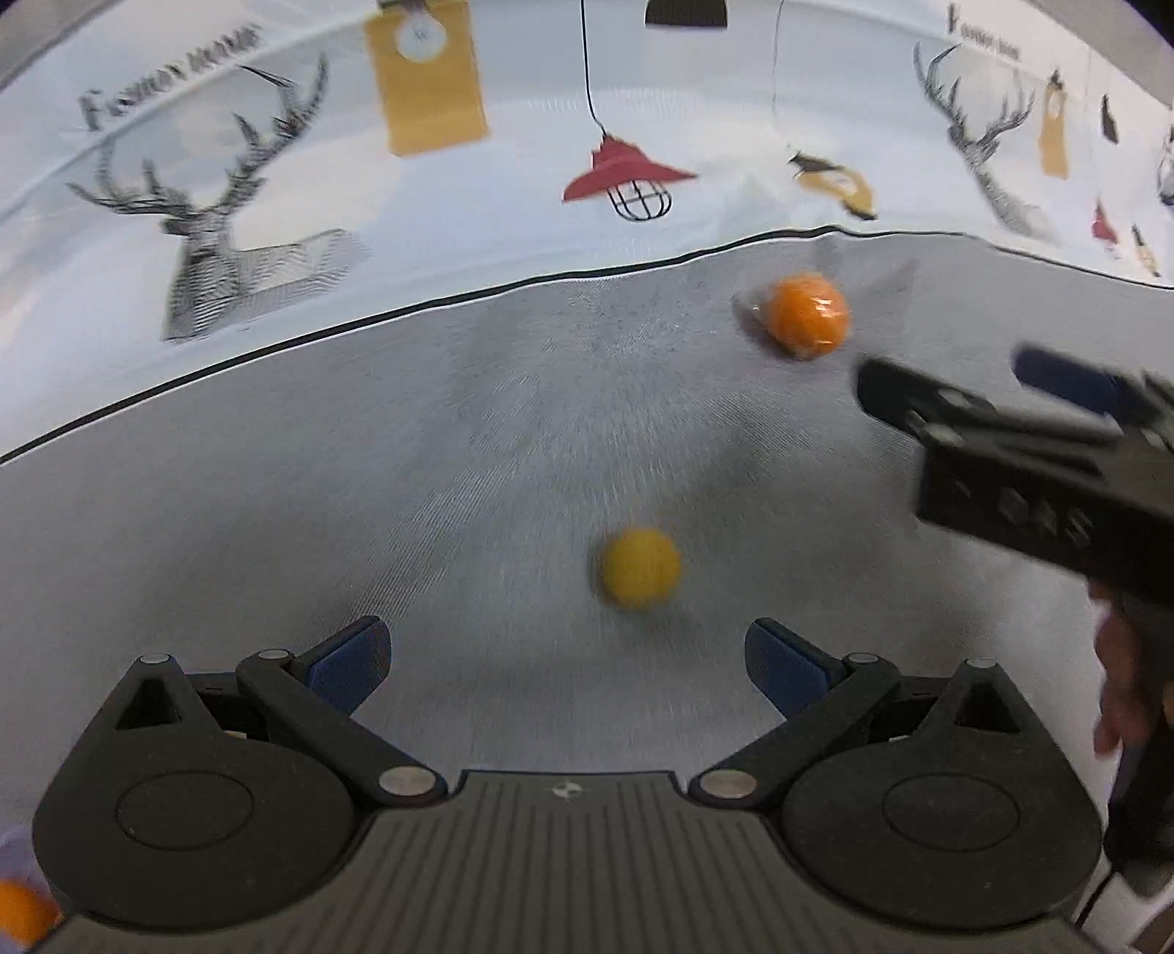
> Would the small round yellow fruit at [638, 567] go between two walls 53 mm apart? Yes or no?
Yes.
> distance camera the grey woven bedspread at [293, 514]
In mm, please.
I'd say 192 mm.
> Give the depth of the small round yellow fruit at [638, 567] relative to the camera. In mm, please.
Estimated at 185 mm.
> How far away does the small round orange fruit at [805, 315] sit from the point where this was shot, in mm?
Roughly 212 mm from the viewpoint.
